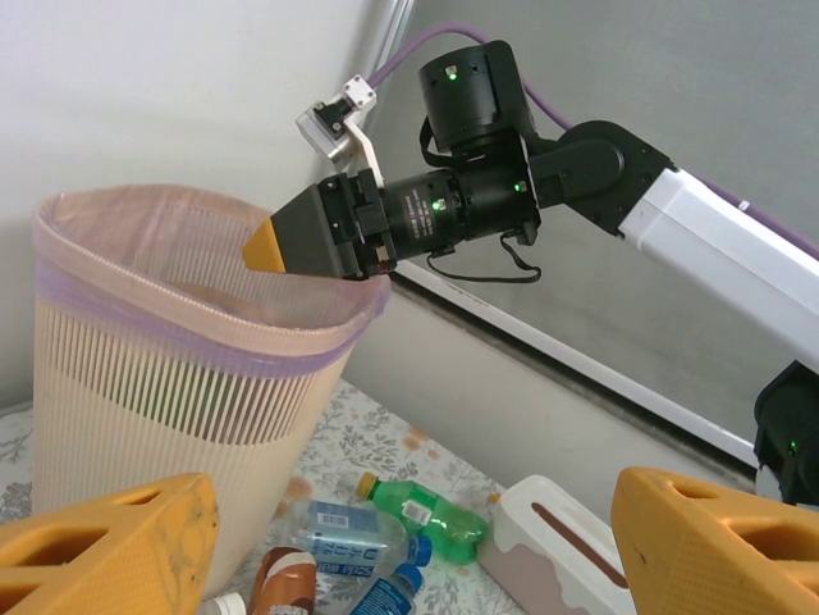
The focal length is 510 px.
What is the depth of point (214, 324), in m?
0.305
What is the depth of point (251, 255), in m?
0.331
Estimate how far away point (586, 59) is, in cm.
72.2
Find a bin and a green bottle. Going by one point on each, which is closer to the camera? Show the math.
Bin: pixel (154, 385), depth ≈ 32.8 cm
Green bottle: pixel (433, 515), depth ≈ 58.2 cm
Depths: 32.8 < 58.2
Closer to the camera: bin
